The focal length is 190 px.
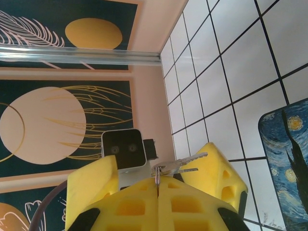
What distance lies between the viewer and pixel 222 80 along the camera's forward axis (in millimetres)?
367

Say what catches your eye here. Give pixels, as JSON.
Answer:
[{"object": "key", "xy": [187, 160]}]

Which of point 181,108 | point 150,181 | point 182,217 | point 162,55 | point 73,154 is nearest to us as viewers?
point 182,217

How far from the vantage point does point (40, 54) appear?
2.103 feet

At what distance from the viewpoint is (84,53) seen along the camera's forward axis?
0.678m

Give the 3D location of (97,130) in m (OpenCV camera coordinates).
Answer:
(-0.191, 0.045, 0.644)

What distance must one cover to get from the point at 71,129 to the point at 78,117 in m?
0.045

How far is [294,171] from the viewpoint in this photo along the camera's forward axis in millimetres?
164

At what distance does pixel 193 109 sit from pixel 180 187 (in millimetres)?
415

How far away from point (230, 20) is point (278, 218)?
326mm

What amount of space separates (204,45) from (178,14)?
183 mm

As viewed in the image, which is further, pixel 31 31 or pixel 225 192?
pixel 31 31

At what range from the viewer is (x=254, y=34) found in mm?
288

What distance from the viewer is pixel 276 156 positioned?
18.0 cm

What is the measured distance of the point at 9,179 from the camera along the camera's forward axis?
0.543 meters

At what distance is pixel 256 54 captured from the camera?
28.7cm

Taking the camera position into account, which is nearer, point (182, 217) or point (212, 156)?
point (182, 217)

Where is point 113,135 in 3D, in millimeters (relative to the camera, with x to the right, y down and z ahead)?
(-43, 19, 201)
